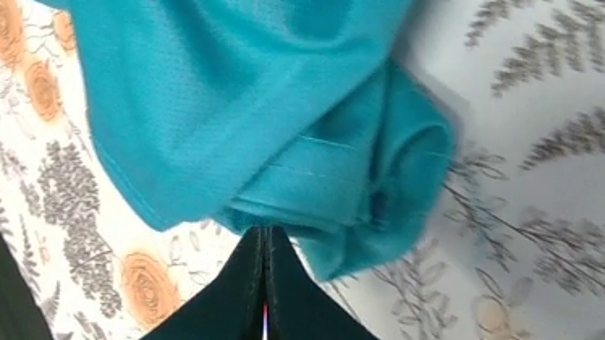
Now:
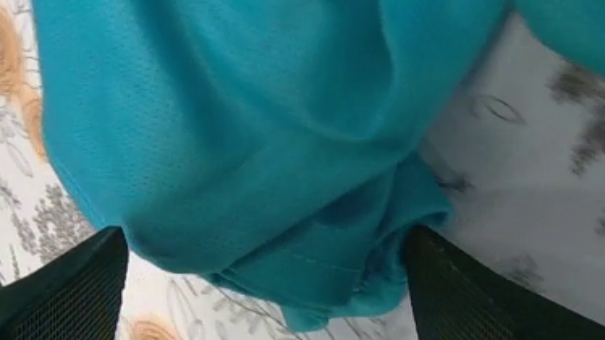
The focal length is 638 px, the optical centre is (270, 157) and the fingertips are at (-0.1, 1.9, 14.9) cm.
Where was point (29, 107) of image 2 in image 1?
[31, 72]
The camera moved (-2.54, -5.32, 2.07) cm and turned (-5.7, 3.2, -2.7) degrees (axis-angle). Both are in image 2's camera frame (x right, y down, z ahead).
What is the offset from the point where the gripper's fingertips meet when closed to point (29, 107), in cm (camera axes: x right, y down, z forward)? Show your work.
Same point in image 1: (31, 72)
Lens distortion: small
With the camera's turn undone = (31, 72) rotated by (5.7, -3.2, 2.7) degrees = (-10, -9)
Shift in y = -9 − 107 = -116 px
Pixels from centre = -9 − 157 = -166 px
Depth = (focal length × move down − pixels from centre × move ahead) / shift = (638 × (-5.32) − (-166) × 2.07) / (-116) = (-3394.16 − (-343.62)) / (-116) = -3050.54 / (-116) = 26.3 cm
Right of the camera = (x − centre x) × depth / focal length = (29 − 270) × 26.3 / 638 = -9.9 cm
Down from the camera = (y − centre y) × depth / focal length = (107 − 157) × 26.3 / 638 = -2.1 cm
From the fingertips = (right, down, depth) − fingertips = (-9.9, -2.1, 26.3) − (-0.1, 1.9, 14.9) = (-9.8, -4.0, 11.4) cm
Would closing now pinch that exact spot? no
